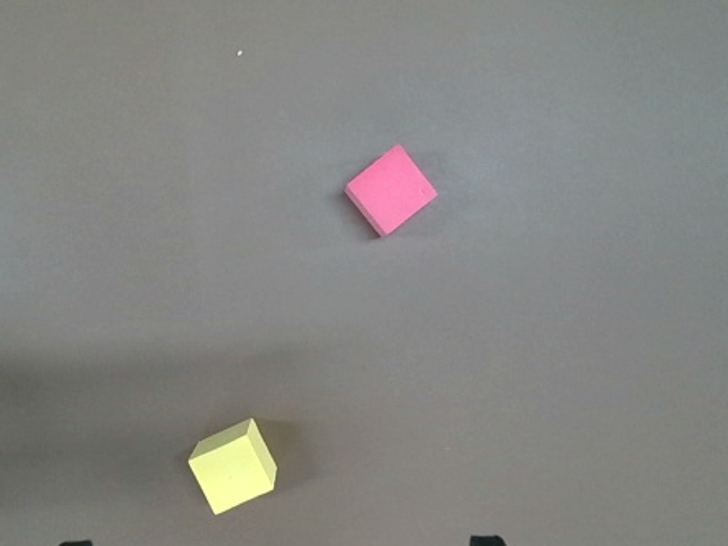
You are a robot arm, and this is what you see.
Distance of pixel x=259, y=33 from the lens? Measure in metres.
0.623 m

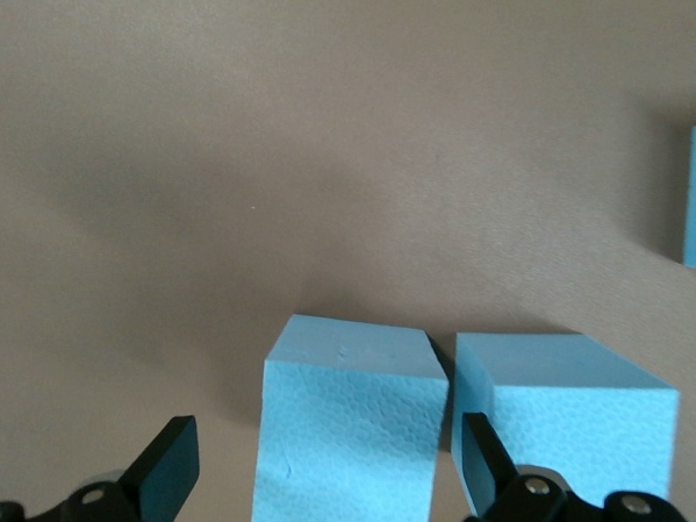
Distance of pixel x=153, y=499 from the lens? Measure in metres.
0.119 m

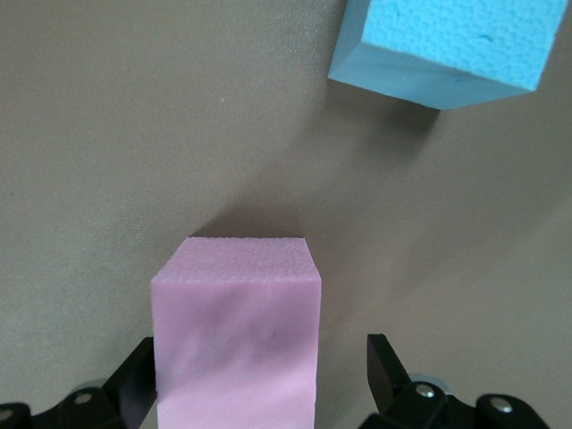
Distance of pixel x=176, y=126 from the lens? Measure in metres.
0.162 m

